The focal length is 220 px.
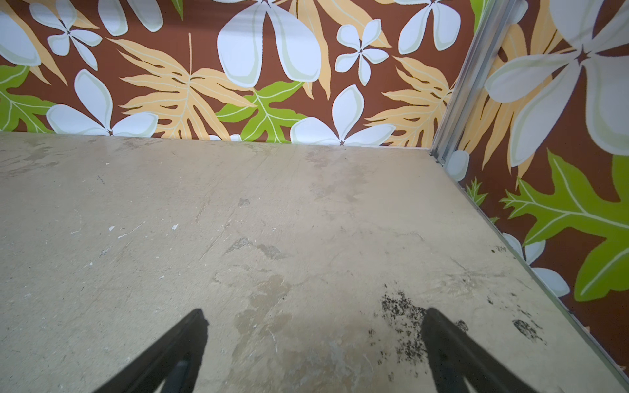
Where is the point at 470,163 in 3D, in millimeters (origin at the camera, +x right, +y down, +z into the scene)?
(312, -59, 438)

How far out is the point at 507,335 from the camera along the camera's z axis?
7.69 inches

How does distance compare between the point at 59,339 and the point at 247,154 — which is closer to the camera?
the point at 59,339

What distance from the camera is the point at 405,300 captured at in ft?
0.706

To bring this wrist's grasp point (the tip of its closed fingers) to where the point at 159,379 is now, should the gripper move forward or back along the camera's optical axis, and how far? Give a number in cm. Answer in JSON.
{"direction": "back", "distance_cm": 2.8}

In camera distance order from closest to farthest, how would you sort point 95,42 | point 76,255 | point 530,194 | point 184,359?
point 184,359 → point 76,255 → point 530,194 → point 95,42

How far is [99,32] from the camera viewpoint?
1.238ft

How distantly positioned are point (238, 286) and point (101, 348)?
0.107m

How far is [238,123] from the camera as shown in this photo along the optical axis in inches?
18.59

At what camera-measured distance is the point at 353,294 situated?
0.709 feet

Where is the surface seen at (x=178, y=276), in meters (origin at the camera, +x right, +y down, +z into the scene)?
(-0.135, 0.075, 0.221)

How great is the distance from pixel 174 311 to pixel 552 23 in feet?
1.803

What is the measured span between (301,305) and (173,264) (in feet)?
0.462

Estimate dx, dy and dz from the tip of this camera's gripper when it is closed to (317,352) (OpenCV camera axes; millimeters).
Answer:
(3, 67, 83)

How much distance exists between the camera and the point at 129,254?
23.6 centimetres

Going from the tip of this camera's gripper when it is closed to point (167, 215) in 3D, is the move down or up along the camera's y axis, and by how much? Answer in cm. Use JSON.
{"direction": "up", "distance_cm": 2.7}

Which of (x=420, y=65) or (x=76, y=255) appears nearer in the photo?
(x=76, y=255)

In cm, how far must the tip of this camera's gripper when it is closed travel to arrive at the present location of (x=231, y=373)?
11.8

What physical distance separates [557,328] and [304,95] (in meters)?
0.455

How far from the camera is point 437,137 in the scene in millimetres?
486

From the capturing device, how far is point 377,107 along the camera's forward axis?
0.459 metres

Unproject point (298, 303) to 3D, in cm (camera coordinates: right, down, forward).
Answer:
(-1.3, 9.4, 20.7)

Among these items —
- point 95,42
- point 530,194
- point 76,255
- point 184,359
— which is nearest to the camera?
point 184,359

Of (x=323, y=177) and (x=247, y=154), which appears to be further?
(x=247, y=154)

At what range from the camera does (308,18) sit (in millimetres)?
372

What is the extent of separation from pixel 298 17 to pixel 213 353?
445 mm

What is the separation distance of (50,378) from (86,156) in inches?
13.86
